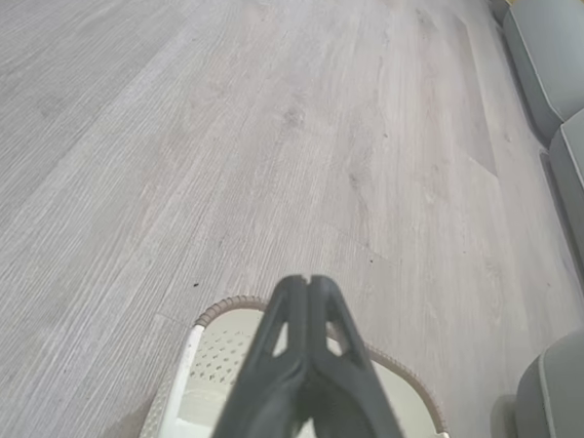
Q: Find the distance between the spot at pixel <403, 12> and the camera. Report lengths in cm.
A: 190.8
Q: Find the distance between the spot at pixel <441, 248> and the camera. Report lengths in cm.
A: 104.6
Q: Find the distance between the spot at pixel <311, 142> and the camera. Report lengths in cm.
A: 100.4
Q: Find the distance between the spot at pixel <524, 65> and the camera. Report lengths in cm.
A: 226.4
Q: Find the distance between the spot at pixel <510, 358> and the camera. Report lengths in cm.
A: 94.8
